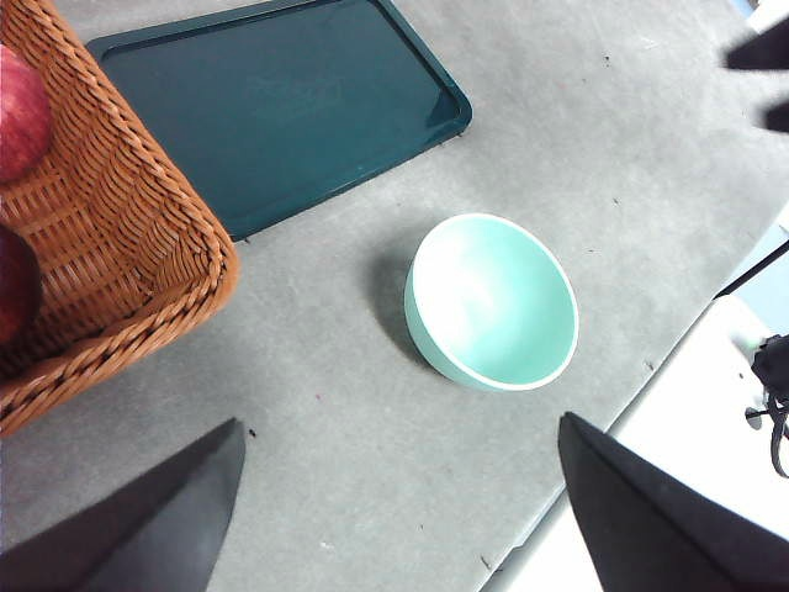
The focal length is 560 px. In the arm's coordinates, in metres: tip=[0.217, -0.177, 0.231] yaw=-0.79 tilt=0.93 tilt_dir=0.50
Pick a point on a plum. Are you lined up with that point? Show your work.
Plum: pixel (14, 284)
Where the gripper would land if lowered straight down: (268, 541)
Offset right in the picture ≈ -0.130 m
Offset up in the picture ≈ 0.091 m
Picture right, in the arm's axes = (cos(yaw), sin(yaw)) = (cos(-0.79), sin(-0.79)) = (0.704, -0.710)
Picture up, in the arm's axes = (-sin(yaw), cos(yaw)) = (0.710, 0.704)
Move = offset right × picture right + offset up × picture up = -0.130 × (0.704, -0.710) + 0.091 × (0.710, 0.704) = (-0.027, 0.156) m
Goal = tip + move = (0.217, -0.177) + (-0.027, 0.156) = (0.190, -0.021) m
Length of the move = √((-0.027)² + 0.156²) = 0.158 m
Lined up (within 0.02 m)? 0.158 ≥ 0.02, so no
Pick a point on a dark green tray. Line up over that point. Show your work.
Dark green tray: pixel (284, 104)
Where the gripper would land if lowered straight down: (268, 541)
Offset right in the picture ≈ -0.025 m, after correcting for the viewing angle (in raw pixels, the point is right of the landing spot)
Offset up in the picture ≈ 0.291 m
Picture right, in the arm's axes = (cos(yaw), sin(yaw)) = (cos(-0.79), sin(-0.79)) = (0.704, -0.710)
Picture up, in the arm's axes = (-sin(yaw), cos(yaw)) = (0.710, 0.704)
Move = offset right × picture right + offset up × picture up = -0.025 × (0.704, -0.710) + 0.291 × (0.710, 0.704) = (0.189, 0.223) m
Goal = tip + move = (0.217, -0.177) + (0.189, 0.223) = (0.406, 0.046) m
Length of the move = √(0.189² + 0.223²) = 0.292 m
Lined up to begin with (within 0.02 m)? 0.292 ≥ 0.02, so no
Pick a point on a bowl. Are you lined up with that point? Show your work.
Bowl: pixel (494, 302)
Where the gripper would land if lowered straight down: (268, 541)
Offset right in the picture ≈ 0.148 m
Offset up in the picture ≈ 0.170 m
Picture right, in the arm's axes = (cos(yaw), sin(yaw)) = (cos(-0.79), sin(-0.79)) = (0.704, -0.710)
Picture up, in the arm's axes = (-sin(yaw), cos(yaw)) = (0.710, 0.704)
Move = offset right × picture right + offset up × picture up = 0.148 × (0.704, -0.710) + 0.170 × (0.710, 0.704) = (0.225, 0.015) m
Goal = tip + move = (0.217, -0.177) + (0.225, 0.015) = (0.442, -0.162) m
Length of the move = √(0.225² + 0.015²) = 0.225 m
Lined up (within 0.02 m)? 0.225 ≥ 0.02, so no
